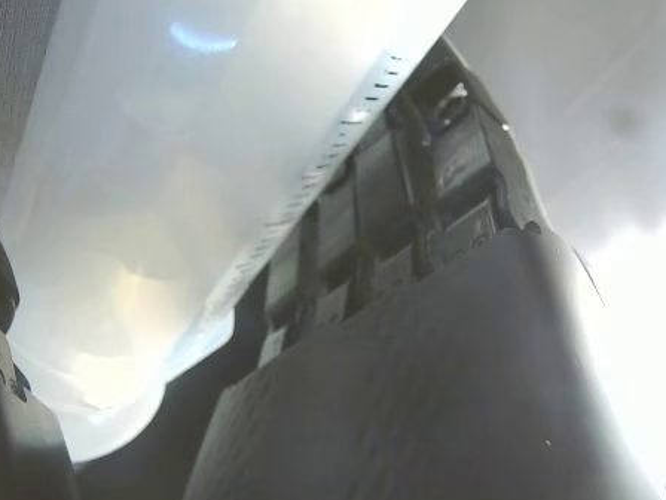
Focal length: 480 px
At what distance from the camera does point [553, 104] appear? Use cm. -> about 38.2cm
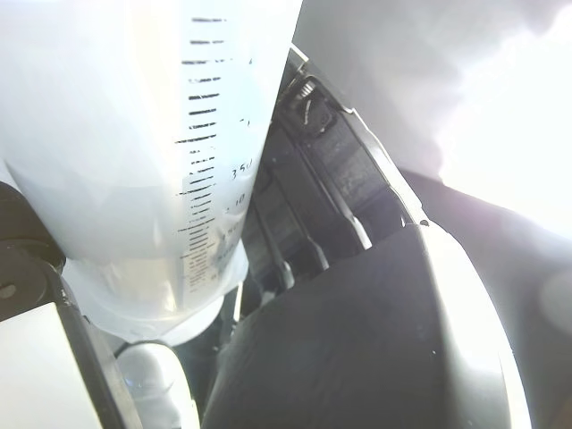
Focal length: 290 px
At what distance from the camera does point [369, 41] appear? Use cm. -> about 32.5cm
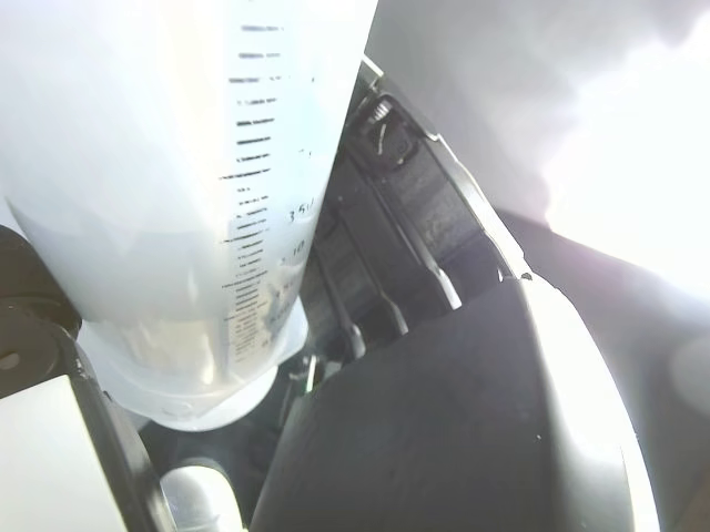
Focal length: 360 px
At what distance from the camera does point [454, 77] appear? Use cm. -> about 34.1cm
